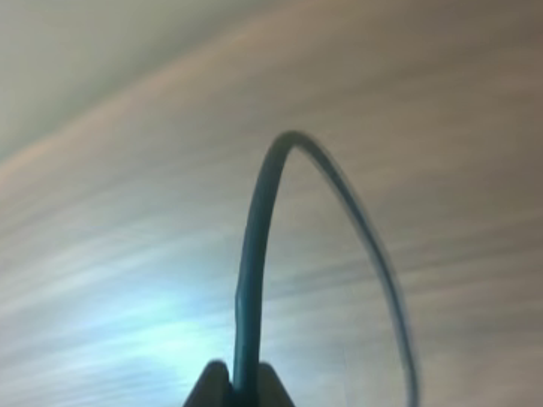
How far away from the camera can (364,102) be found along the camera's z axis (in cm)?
34.3

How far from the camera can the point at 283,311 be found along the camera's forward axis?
1.096 ft

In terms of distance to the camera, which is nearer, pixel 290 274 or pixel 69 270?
pixel 290 274

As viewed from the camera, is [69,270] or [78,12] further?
[69,270]

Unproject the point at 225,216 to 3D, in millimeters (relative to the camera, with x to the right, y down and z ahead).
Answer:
(-36, 10, 378)

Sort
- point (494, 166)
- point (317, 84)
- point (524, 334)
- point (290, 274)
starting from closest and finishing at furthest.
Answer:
point (524, 334) < point (494, 166) < point (290, 274) < point (317, 84)

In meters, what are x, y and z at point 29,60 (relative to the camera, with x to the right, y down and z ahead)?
(-0.220, -0.130, 0.427)

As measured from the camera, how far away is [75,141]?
492mm

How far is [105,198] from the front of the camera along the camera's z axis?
0.449 meters

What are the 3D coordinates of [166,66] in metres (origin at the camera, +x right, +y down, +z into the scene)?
(-0.098, -0.128, 0.450)

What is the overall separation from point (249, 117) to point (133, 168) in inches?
4.94

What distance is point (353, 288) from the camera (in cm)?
31.5

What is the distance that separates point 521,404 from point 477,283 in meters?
0.065

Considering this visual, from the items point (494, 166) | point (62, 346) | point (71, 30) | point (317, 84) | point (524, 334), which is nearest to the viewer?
point (524, 334)

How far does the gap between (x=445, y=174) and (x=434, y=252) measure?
49mm

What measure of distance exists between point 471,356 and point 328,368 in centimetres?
8.6

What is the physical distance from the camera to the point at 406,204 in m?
0.312

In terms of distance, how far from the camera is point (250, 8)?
416 millimetres

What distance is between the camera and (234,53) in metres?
0.413

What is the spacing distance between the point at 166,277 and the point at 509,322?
0.247 m

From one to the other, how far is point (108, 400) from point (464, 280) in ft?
0.957

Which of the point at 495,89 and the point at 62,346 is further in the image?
the point at 62,346

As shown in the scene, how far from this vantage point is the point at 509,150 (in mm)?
291
